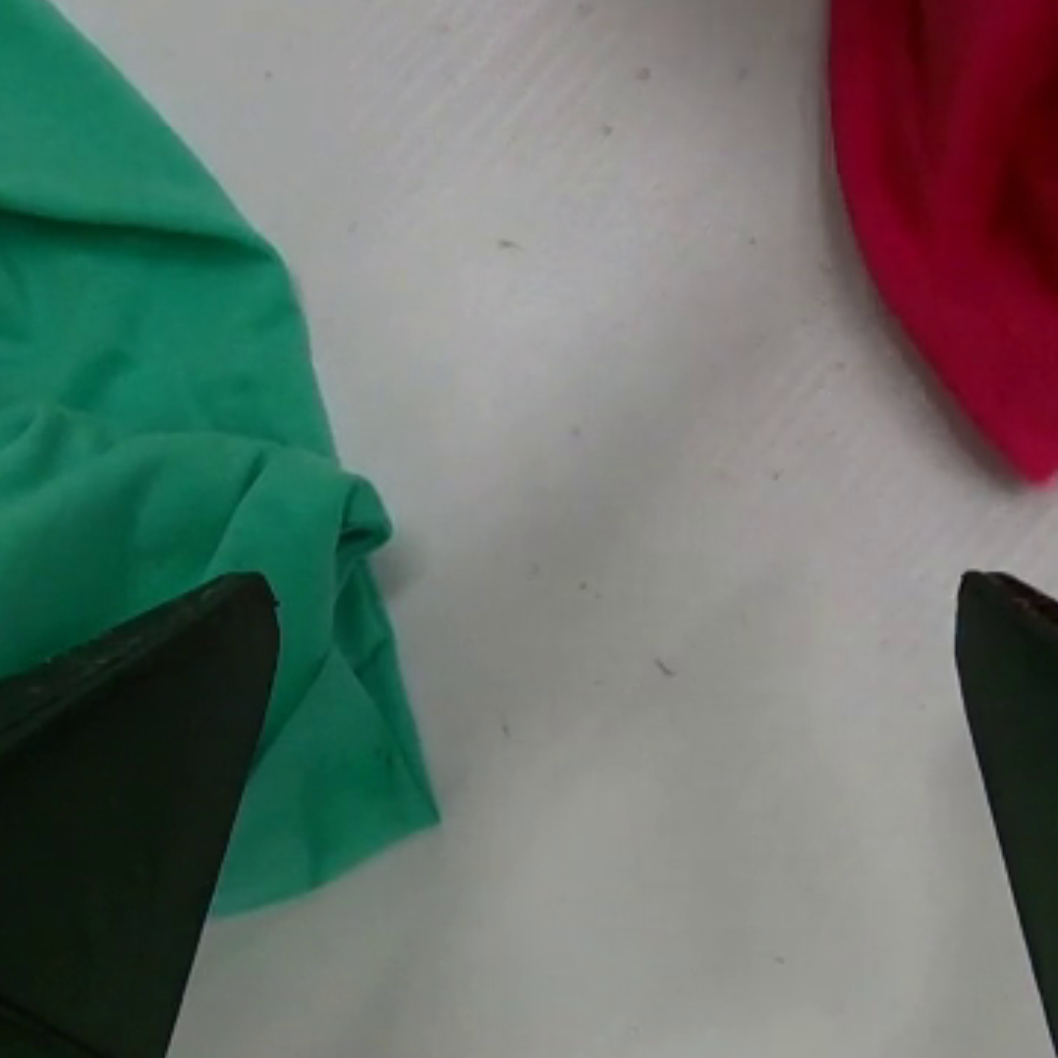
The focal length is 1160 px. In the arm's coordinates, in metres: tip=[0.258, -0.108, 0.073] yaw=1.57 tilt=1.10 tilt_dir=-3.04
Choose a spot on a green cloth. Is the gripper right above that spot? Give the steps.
Green cloth: at (83, 455)
Where the gripper would land: (686, 630)
Error right in the picture ≈ -0.097 m
Error up in the picture ≈ 0.029 m
Picture right, in the arm's axes = (cos(yaw), sin(yaw)) = (cos(1.57), sin(1.57)) = (0.001, 1.000)
Picture up, in the arm's axes = (-sin(yaw), cos(yaw)) = (-1.000, 0.001)
Move = error right · picture right + error up · picture up = -0.097 · (0.001, 1.000) + 0.029 · (-1.000, 0.001) = (-0.029, -0.097) m
Target = tip + move = (0.258, -0.108) + (-0.029, -0.097) = (0.229, -0.205) m
Distance to move = √((-0.029)² + (-0.097)²) = 0.101 m
Lined up (within 0.02 m)? 0.101 ≥ 0.02, so no
